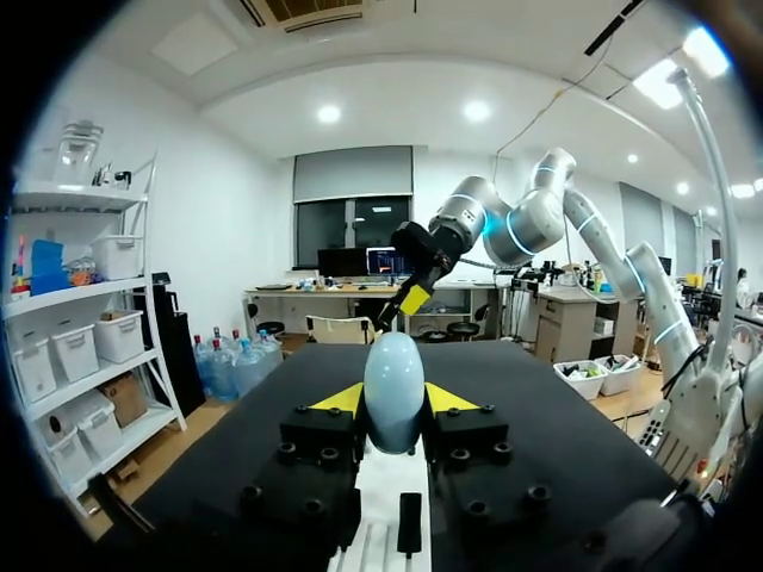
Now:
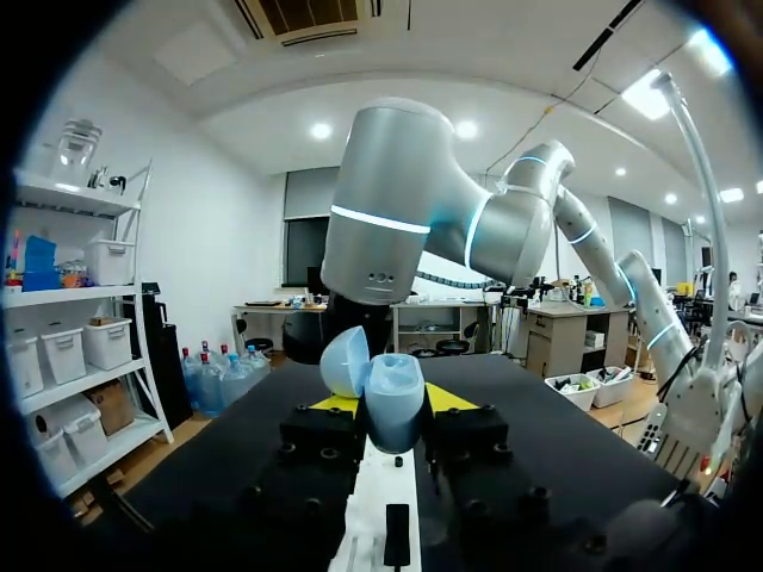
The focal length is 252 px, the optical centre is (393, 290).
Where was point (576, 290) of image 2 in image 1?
[586, 275]
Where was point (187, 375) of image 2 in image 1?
[200, 362]
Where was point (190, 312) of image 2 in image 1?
[201, 299]
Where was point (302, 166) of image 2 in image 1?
[310, 149]
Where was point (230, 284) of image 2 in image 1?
[241, 269]
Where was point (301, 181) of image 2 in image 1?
[309, 164]
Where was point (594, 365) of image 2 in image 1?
[602, 352]
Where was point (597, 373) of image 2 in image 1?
[605, 361]
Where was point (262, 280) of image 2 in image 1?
[273, 263]
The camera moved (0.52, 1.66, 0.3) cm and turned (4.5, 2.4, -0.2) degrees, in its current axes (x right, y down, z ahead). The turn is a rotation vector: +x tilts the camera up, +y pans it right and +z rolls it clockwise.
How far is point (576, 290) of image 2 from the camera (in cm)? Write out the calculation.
In image 1: (586, 275)
Lens distortion: too large to triangulate
Estimated depth: about 232.4 cm
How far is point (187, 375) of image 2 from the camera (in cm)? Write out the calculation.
In image 1: (200, 362)
Lens distortion: too large to triangulate
Estimated depth: about 129.4 cm
